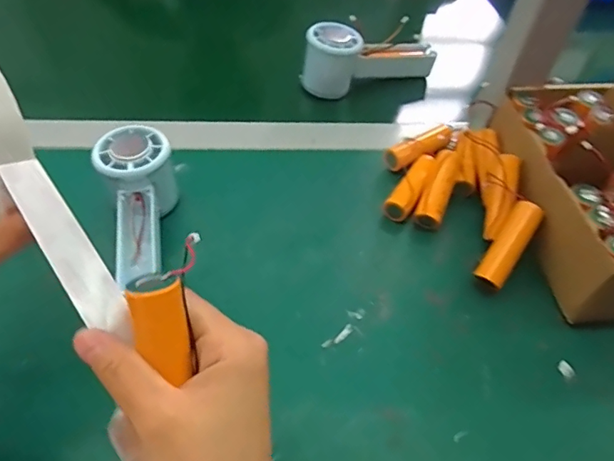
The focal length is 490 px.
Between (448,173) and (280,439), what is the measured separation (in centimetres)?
25.3

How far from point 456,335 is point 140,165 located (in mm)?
268

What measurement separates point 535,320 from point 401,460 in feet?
0.506

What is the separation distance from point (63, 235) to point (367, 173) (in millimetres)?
290

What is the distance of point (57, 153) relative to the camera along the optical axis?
459mm

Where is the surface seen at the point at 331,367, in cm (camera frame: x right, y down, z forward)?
(1.7, 9.5, 33.9)

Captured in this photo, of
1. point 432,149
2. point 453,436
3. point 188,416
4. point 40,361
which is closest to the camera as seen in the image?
point 188,416

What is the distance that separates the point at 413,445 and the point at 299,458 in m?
0.073

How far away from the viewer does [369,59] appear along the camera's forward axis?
1.709 ft

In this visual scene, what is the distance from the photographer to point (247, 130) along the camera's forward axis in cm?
48.4

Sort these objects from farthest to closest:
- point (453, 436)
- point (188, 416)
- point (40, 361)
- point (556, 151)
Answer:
point (556, 151), point (40, 361), point (453, 436), point (188, 416)

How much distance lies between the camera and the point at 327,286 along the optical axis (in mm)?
380

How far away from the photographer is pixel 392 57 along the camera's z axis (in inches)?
21.02

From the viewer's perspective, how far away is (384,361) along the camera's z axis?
1.127 feet

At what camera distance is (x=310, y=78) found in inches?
20.57

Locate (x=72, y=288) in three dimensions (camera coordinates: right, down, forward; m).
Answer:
(-0.114, 0.028, 0.237)

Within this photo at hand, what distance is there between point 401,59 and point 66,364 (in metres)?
0.439

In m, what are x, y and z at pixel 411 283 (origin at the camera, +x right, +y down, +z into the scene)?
(0.082, 0.042, 0.386)

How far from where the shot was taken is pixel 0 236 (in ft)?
0.779

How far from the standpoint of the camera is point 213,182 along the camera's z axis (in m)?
0.440

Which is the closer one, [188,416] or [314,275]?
[188,416]

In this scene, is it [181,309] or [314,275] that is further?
[314,275]

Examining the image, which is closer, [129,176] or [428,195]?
[129,176]
